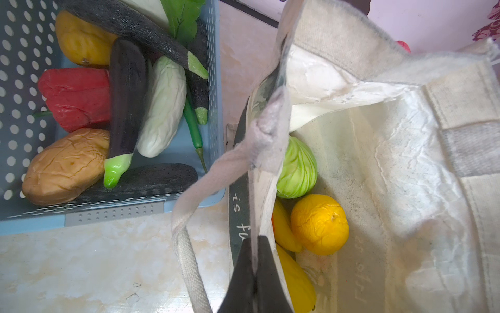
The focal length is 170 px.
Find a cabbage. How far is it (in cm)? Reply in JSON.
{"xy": [297, 178], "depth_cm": 22.9}
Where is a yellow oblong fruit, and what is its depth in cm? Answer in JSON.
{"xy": [86, 42], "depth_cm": 20.4}
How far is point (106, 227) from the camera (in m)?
0.227
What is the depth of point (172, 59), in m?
0.223
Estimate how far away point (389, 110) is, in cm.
15.4
